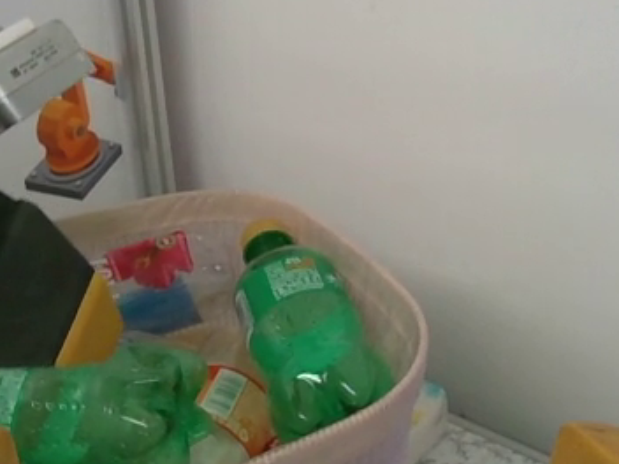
(1) Can you tell me which is farther away, pixel <359, 166> or pixel <199, 104>? Answer in a sentence.
Solution: Pixel <199, 104> sits farther back.
(2) Tell me by how much pixel <456, 127> is farther from the camera than pixel <32, 329>. Answer in a sentence.
Solution: That's about 15.3 inches.
(3) Estimate the distance that separates pixel <359, 166> and pixel <456, 127>. Answer in a sentence.
Solution: My estimate is 4.7 inches.
(4) For pixel <46, 303> and pixel <245, 199>, which is farther from the camera? Tell me briefly.
Solution: Looks like pixel <245, 199>.
(5) What's the depth to pixel <192, 160>? Answer in a sentence.
Solution: It's about 34.0 inches away.
(6) Now find how far pixel <32, 329> is from pixel <192, 160>. Tell me briefly.
Solution: Estimated: 25.3 inches.
